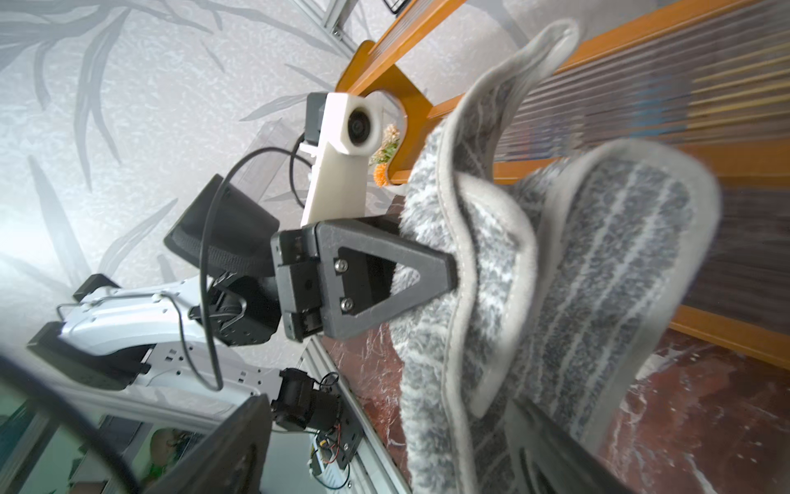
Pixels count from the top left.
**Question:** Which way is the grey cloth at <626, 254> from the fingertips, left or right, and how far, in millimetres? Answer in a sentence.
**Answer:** Compared with the fingertips, the grey cloth at <626, 254> sits off to the side by 89 mm right.

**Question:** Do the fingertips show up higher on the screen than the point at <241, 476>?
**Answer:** Yes.

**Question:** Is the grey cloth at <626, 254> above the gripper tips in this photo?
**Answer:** Yes.

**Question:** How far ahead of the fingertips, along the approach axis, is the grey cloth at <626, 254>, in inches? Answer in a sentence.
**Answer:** Looking down the gripper's axis, the fingertips are behind the grey cloth at <626, 254> by 1.2 in.

